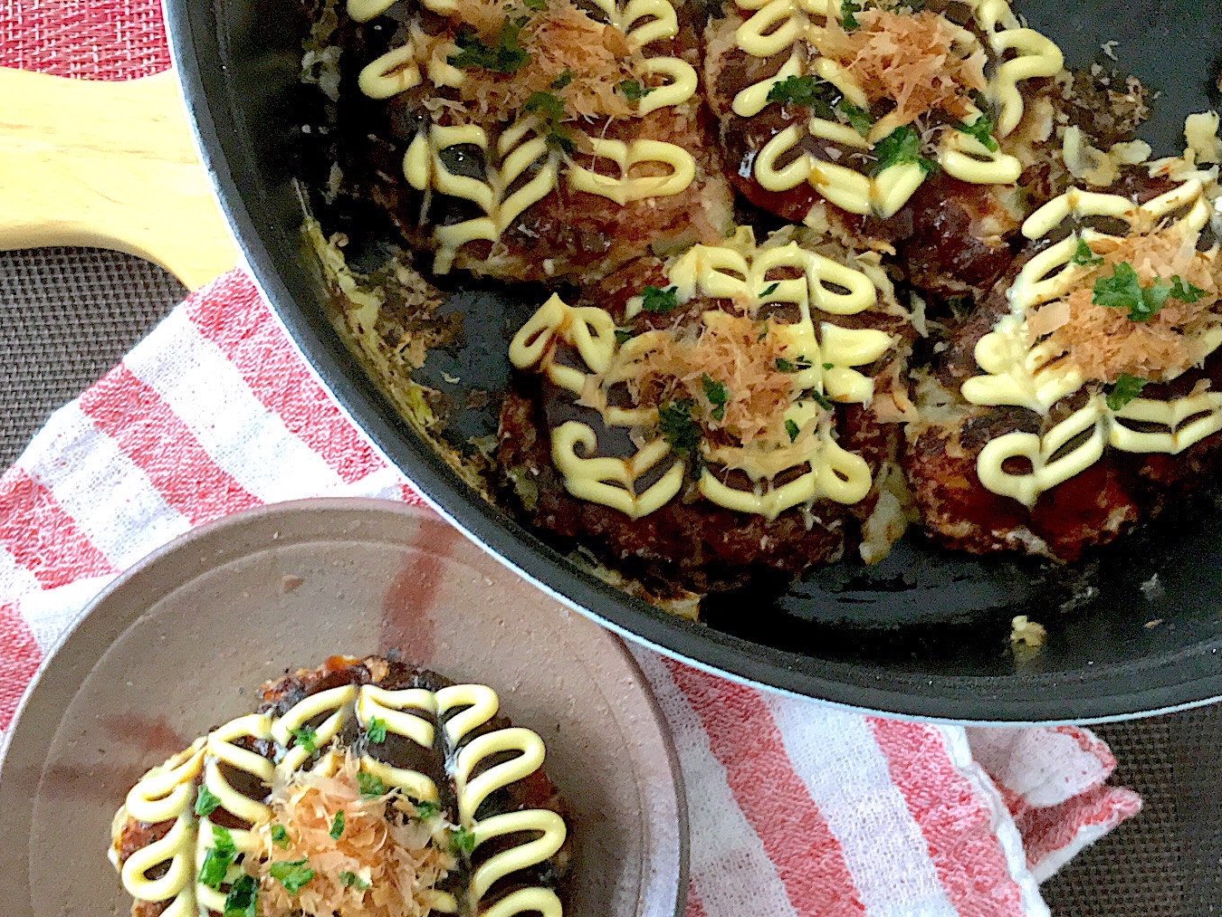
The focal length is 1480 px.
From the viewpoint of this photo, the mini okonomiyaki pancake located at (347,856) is 29.9cm away.
